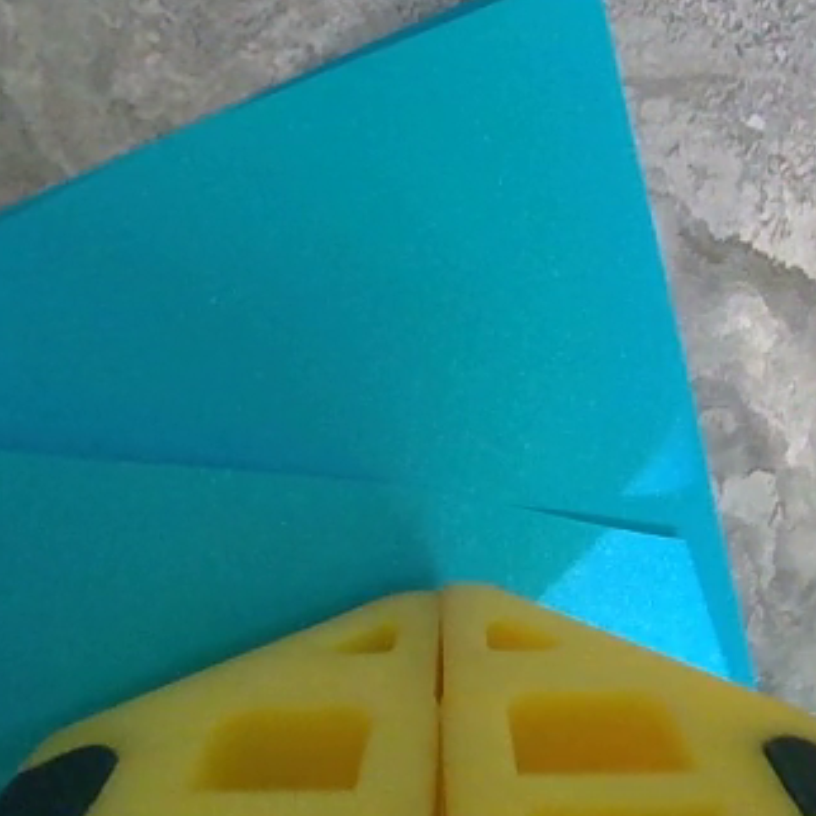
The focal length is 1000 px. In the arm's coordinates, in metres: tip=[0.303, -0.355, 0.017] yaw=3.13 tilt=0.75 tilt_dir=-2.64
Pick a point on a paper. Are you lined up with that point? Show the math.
Paper: pixel (302, 343)
Going straight down, the gripper lands at: (419, 635)
Offset right in the image ≈ -0.012 m
Offset up in the image ≈ 0.030 m
Image right, in the arm's axes = (cos(yaw), sin(yaw)) = (cos(3.13), sin(3.13)) = (-1.000, 0.012)
Image up, in the arm's axes = (-sin(yaw), cos(yaw)) = (-0.012, -1.000)
Move = offset right × image right + offset up × image up = -0.012 × (-1.000, 0.012) + 0.030 × (-0.012, -1.000) = (0.012, -0.030) m
New position = tip + move = (0.303, -0.355) + (0.012, -0.030) = (0.315, -0.385) m
Distance to move = √(0.012² + (-0.030)²) = 0.032 m
Lined up (within 0.02 m)? 0.032 ≥ 0.02, so no
